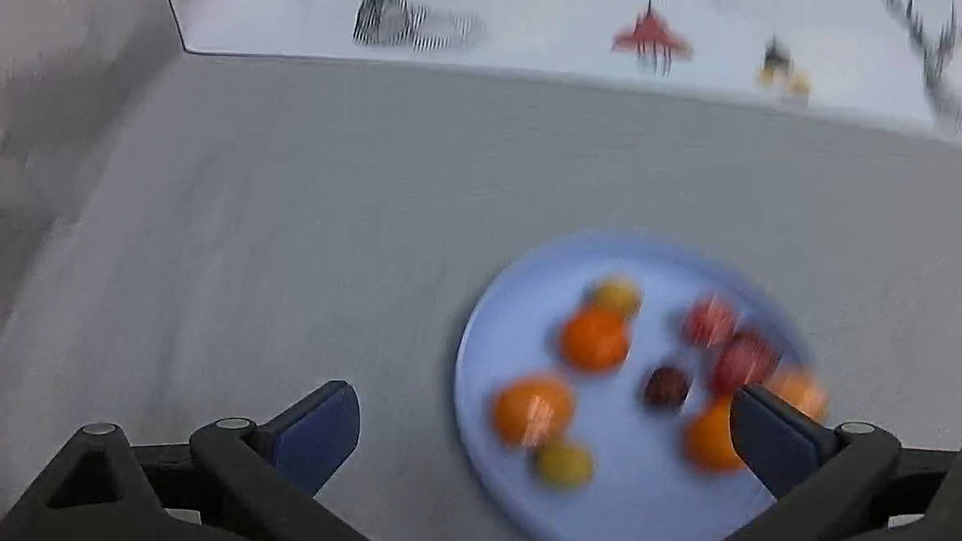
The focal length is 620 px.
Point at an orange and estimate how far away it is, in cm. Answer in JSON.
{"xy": [535, 406], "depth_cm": 28.7}
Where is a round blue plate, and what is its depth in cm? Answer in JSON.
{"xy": [646, 504], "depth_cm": 28.7}
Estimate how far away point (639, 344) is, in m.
0.350
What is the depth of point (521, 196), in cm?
42.4
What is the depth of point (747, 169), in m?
0.482
